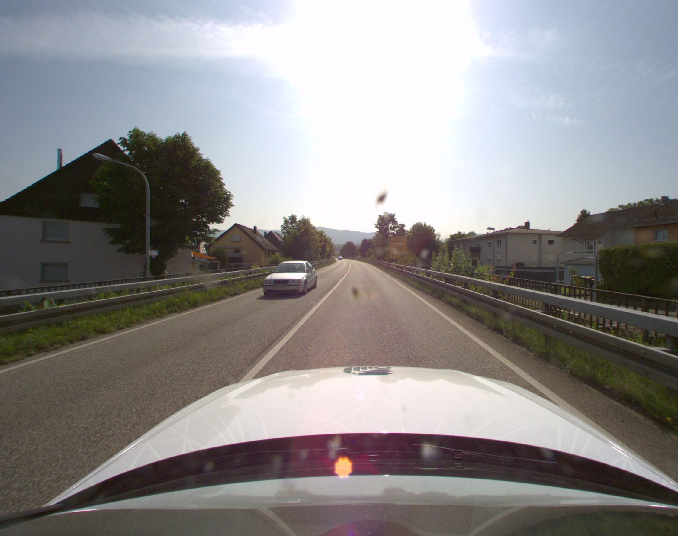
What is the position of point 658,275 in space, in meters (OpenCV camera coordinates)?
(16.46, 0.40, 13.72)

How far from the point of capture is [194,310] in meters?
9.37

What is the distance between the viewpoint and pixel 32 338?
5456 mm

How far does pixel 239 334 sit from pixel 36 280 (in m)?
25.6

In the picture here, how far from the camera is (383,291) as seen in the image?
1321 centimetres

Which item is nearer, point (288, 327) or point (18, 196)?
point (288, 327)

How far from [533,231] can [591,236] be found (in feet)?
65.4

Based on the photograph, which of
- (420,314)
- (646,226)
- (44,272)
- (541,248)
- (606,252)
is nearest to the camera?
(420,314)

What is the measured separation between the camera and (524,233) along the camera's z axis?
48.1 m

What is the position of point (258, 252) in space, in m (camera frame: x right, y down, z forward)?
(-13.99, -2.75, 53.58)

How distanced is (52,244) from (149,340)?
24.6 meters

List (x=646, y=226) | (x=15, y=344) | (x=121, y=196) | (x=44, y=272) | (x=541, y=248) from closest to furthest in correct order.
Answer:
(x=15, y=344), (x=121, y=196), (x=44, y=272), (x=646, y=226), (x=541, y=248)

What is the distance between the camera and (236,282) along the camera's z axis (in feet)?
44.7

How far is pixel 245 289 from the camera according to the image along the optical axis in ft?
46.4

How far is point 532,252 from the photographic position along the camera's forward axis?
160 ft

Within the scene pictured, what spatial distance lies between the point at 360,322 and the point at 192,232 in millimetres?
20652

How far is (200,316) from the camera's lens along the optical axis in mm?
8461

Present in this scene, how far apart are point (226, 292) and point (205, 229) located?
14.4m

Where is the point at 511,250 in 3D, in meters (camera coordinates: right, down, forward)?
(30.28, -2.92, 48.78)

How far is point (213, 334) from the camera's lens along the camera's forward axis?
632 centimetres

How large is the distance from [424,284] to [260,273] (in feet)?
32.6

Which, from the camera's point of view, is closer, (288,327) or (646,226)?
(288,327)
